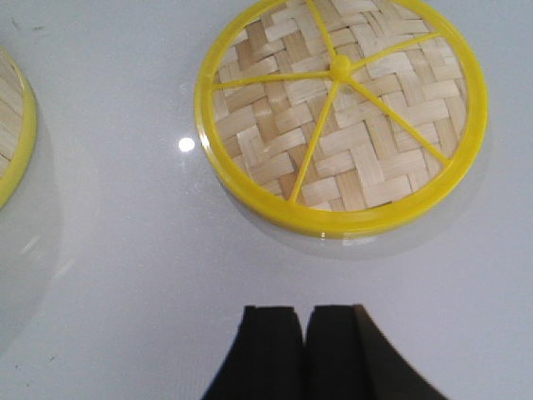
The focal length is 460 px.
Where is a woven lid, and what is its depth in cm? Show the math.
Pixel: (341, 109)
Opposite edges: (197, 118), (486, 118)
Size in pixels = 486 - 197 = 289 px
True size ≈ 21.4 cm
Distance = focal length * true size / size in pixels = 460 * 21.4 / 289 = 34.1 cm
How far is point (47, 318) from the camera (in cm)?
31.7
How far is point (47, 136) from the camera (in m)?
0.367
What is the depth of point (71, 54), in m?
0.395
